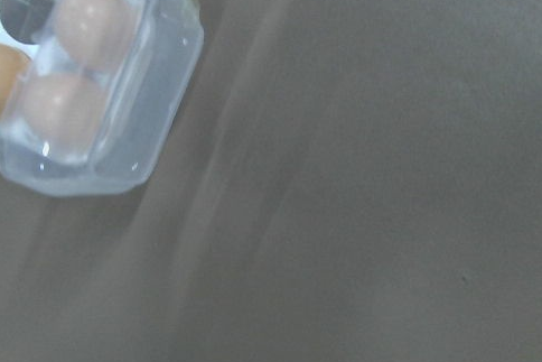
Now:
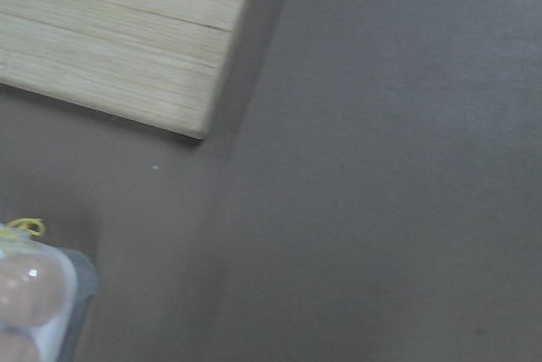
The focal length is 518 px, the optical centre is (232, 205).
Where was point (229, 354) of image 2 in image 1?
[301, 133]
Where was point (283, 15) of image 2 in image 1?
out of view
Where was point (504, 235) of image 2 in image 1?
out of view
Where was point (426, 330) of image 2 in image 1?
[518, 121]
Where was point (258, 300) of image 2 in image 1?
[340, 79]
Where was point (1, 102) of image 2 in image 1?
out of view
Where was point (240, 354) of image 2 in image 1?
[313, 134]
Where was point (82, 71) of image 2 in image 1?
out of view
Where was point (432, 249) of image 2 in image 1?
[540, 36]
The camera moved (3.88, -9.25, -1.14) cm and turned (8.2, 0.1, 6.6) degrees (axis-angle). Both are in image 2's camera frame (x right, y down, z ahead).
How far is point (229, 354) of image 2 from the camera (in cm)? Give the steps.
In image 1: (301, 133)
Lens distortion: small
Without the rotation = (301, 133) rotated by (-8.2, -0.1, -6.6) degrees = (295, 200)
Shift in y = 200 - 354 = -154 px
Pixels from centre = 200 - 205 = -5 px
Depth = (focal length * move down - pixels from centre * move ahead) / shift = (518 * (-9.25) - (-5) * (-1.14)) / (-154) = (-4791.5 - 5.7) / (-154) = -4797.2 / (-154) = 31.2 cm
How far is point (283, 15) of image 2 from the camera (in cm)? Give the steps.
In image 1: out of view, so can't triangulate
Depth by eye: about 32.1 cm
